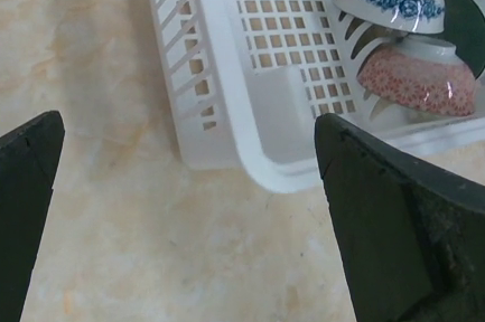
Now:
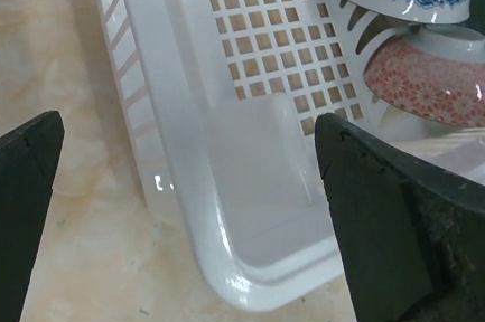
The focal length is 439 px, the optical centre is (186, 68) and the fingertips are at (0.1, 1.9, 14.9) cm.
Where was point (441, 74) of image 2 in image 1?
[419, 71]
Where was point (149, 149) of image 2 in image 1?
[187, 104]
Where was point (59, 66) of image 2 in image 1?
[116, 43]
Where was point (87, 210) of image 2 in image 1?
[132, 157]
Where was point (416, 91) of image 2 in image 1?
[398, 84]
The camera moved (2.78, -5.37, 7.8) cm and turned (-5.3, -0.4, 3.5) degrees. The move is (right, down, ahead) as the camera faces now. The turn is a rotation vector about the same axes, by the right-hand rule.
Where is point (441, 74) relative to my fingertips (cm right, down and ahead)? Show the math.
In image 1: (419, 71)
Lens distortion: small
With the camera's turn undone = (419, 71) rotated by (5.3, 0.4, -3.5) degrees = (423, 16)
Shift in y = 16 - 74 = -58 px
Pixels from centre = 16 - 68 = -52 px
Depth = (focal length × move down - pixels from centre × move ahead) / shift = (439 × (-5.37) - (-52) × 7.8) / (-58) = (-2357.43 - (-405.6)) / (-58) = -1951.83 / (-58) = 33.7 cm
Right of the camera ≈ 19.9 cm
Down from the camera ≈ 0.4 cm
From the fingertips = (right, down, depth) - fingertips = (19.9, 0.4, 33.7) - (0.1, 1.9, 14.9) = (19.8, -1.5, 18.8) cm
If I closed now, would that point be between the fingertips? no
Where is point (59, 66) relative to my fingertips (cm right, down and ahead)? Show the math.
In image 1: (116, 43)
Lens distortion: small
With the camera's turn undone = (116, 43) rotated by (5.3, 0.4, -3.5) degrees = (116, 6)
Shift in y = 6 - 66 = -60 px
Pixels from centre = 6 - 68 = -62 px
Depth = (focal length × move down - pixels from centre × move ahead) / shift = (439 × (-5.37) - (-62) × 7.8) / (-60) = (-2357.43 - (-483.6)) / (-60) = -1873.83 / (-60) = 31.2 cm
Right of the camera = (x - centre x) × depth / focal length = (59 - 186) × 31.2 / 439 = -9.0 cm
Down from the camera = (y - centre y) × depth / focal length = (66 - 68) × 31.2 / 439 = -0.1 cm
From the fingertips = (right, down, depth) - fingertips = (-9.0, -0.1, 31.2) - (0.1, 1.9, 14.9) = (-9.1, -2.0, 16.3) cm
If I closed now, would that point be between the fingertips? no
